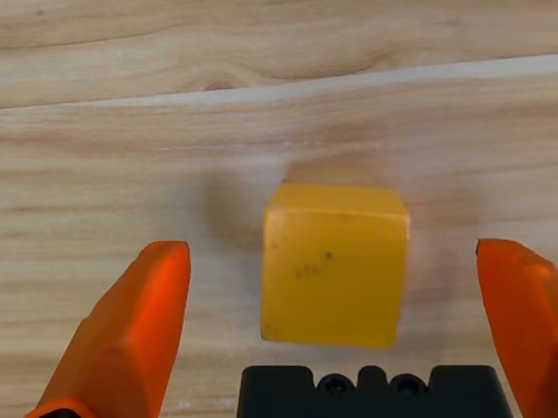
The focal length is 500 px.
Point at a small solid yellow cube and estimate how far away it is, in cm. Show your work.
Pixel: (334, 264)
Edge pixels: (262, 260), (405, 269)
Size in pixels = sqrt((405 - 262)^2 + (269 - 260)^2) = 143 px
Real size: about 3.9 cm
Distance = focal length * real size / size in pixels = 500 * 3.9 / 143 = 13.6 cm
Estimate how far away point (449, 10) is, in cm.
15.4
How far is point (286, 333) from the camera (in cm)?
14.3
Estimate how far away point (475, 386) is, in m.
0.079
